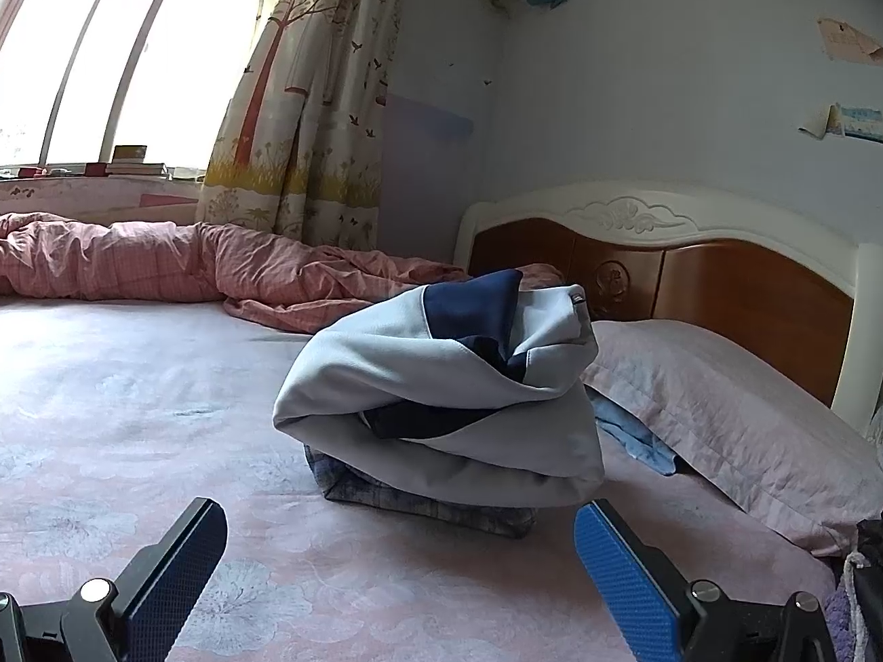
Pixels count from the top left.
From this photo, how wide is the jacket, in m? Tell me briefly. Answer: The jacket has a width of 0.21 metres.
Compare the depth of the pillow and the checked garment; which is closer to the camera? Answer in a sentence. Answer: Out of the pillow and the checked garment, closest to the camera is the checked garment.
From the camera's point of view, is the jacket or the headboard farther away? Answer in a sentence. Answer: In terms of distance to the camera, between the headboard and the jacket the larger belongs to the headboard.
